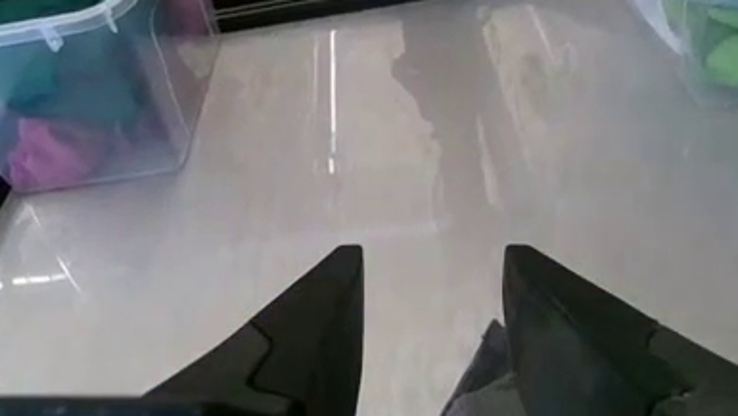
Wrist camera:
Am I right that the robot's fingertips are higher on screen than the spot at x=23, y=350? Yes.
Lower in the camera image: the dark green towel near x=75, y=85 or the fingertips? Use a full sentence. The fingertips are lower in the camera image.
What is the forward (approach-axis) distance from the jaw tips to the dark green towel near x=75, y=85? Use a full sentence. To be level with the dark green towel near x=75, y=85, the gripper must still advance 32.0 centimeters.
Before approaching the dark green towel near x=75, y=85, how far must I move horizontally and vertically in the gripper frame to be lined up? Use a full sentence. The sideways and vertical offset from the gripper's axis to the dark green towel near x=75, y=85 is 22.2 centimeters left and 3.6 centimeters down.
